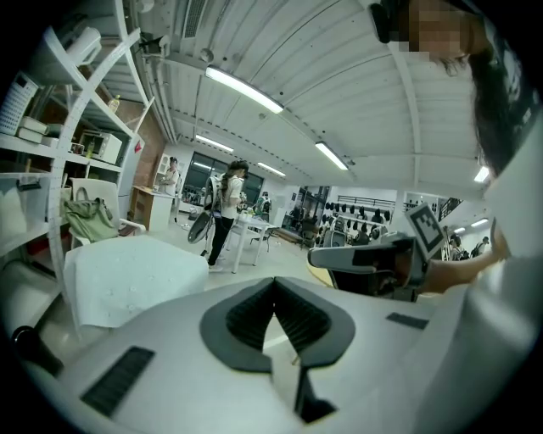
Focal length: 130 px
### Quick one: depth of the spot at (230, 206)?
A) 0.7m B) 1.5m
B

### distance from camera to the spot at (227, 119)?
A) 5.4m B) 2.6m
B

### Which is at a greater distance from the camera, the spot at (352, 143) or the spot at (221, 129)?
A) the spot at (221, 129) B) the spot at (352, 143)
A

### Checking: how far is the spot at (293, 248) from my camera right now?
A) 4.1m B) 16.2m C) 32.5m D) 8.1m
A

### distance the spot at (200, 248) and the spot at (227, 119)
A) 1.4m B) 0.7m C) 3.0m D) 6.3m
C

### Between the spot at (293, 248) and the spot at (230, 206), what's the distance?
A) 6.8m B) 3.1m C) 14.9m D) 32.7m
B

